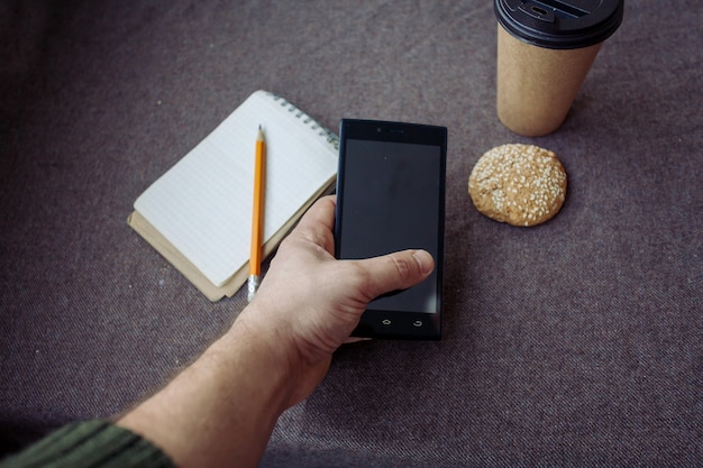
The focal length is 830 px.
I need the actual distance from the yellow pencil at (256, 214) to the spot at (70, 358), not the on-screen one.
approximately 161 mm
is the notebook further away than 1000 mm from cam
no
Is the black smartphone at (393, 216) at less than 1300 mm from the camera?
yes
please estimate depth for the yellow pencil
approximately 581 mm
ok so the spot at (212, 376) and the sesame seed cookie, which one is further away from the camera in this shot
the sesame seed cookie
What is the true 3D distance from the black smartphone at (393, 216) to the spot at (584, 154)?
approximately 152 mm
Find the distance between the spot at (70, 358) and the camera.
approximately 565 mm
From the camera, how far is the spot at (173, 45)?
approximately 672 mm
